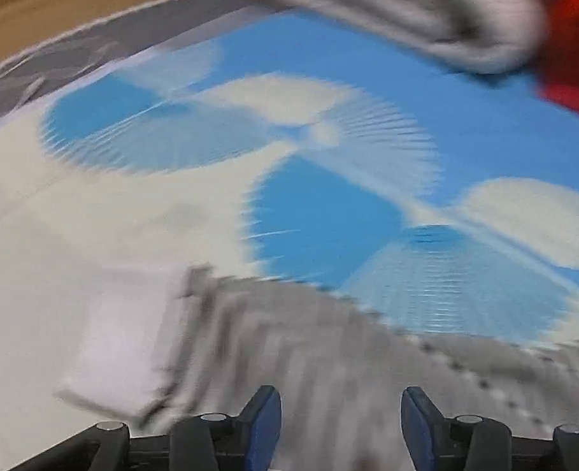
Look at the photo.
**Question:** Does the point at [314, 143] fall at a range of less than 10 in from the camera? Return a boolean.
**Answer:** False

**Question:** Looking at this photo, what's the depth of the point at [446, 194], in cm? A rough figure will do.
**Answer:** 48 cm from the camera.

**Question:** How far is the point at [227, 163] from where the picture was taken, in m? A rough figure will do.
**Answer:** Looks like 0.53 m.

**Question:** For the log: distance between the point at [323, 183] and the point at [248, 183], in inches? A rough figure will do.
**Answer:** roughly 3 in

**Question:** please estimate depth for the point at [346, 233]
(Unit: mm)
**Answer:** Depth: 436 mm.

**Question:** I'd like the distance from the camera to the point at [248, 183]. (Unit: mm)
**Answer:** That's 499 mm.

